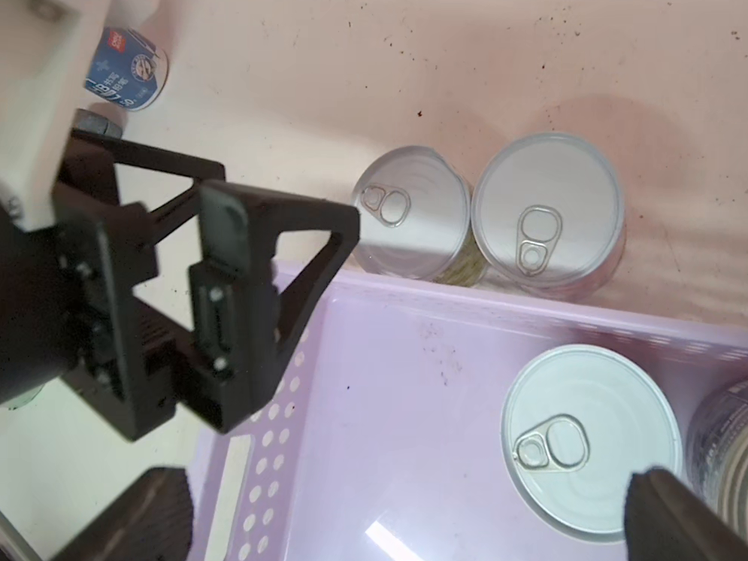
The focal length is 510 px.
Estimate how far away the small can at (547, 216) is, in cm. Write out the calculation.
True size ≈ 7.6 cm
Edges: (471, 216), (624, 216)
Size in the image = 624 − 471 = 153 px
Distance = focal length × true size ÷ size in the image = 510 × 7.6 ÷ 153 = 25.3 cm
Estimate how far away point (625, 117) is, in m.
0.31
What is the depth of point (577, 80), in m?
0.33
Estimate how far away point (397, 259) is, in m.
0.28
